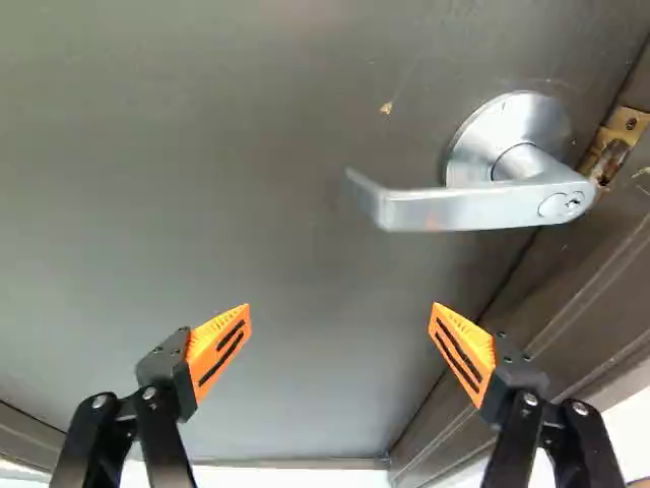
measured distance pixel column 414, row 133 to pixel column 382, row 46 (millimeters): 50
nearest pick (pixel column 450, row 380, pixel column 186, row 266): pixel column 186, row 266
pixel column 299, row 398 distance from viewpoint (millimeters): 376
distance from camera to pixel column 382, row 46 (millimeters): 127
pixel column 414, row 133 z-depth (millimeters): 154
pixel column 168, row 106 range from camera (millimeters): 141
